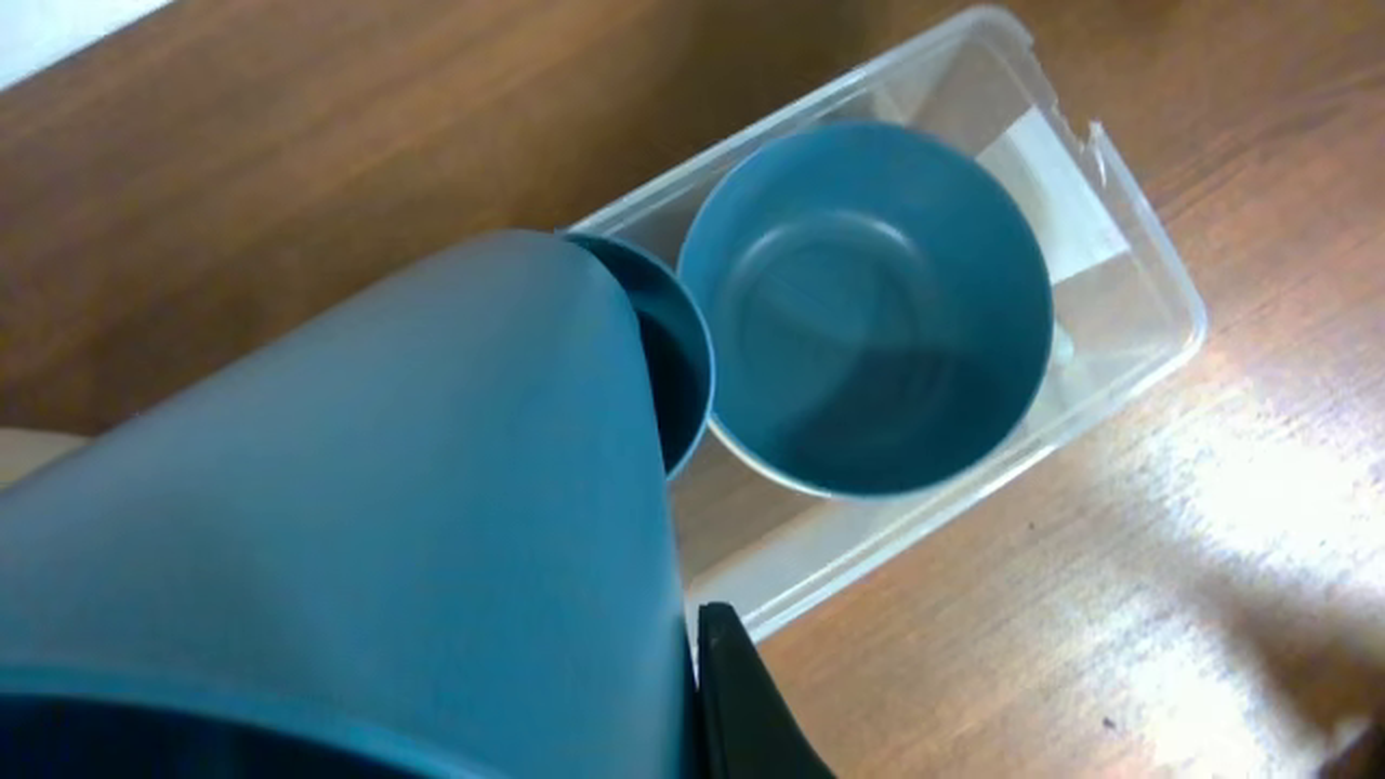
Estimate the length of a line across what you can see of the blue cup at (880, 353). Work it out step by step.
Physical size ≈ 16.5 cm
Endpoints: (831, 126), (911, 490)
Size in the image = √((911 - 831)² + (490 - 126)²) = 373 px
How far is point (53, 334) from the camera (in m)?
0.383
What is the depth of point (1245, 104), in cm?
42.4
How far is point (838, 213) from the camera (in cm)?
36.1
